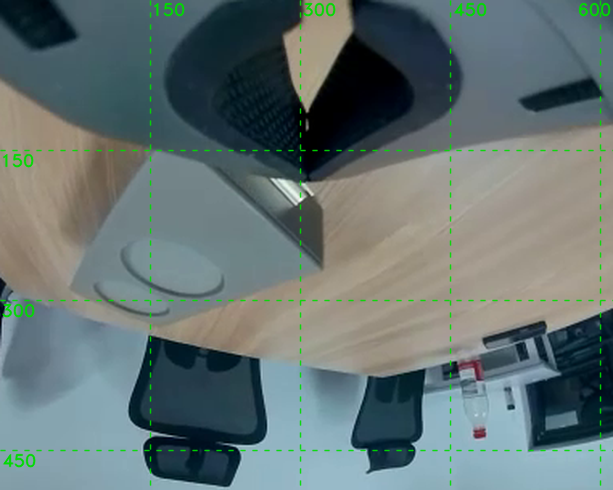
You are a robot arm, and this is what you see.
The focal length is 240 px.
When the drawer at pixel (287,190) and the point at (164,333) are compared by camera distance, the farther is the point at (164,333).
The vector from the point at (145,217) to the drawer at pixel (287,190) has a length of 8.3 centimeters.
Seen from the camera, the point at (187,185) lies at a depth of 11.1 centimeters.
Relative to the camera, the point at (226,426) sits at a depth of 68.1 centimeters.
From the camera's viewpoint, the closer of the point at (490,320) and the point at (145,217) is the point at (145,217).
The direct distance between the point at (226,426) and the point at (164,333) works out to 47.3 centimeters.
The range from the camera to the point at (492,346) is 48.0 centimeters.
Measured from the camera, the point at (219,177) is 11.0 centimeters away.
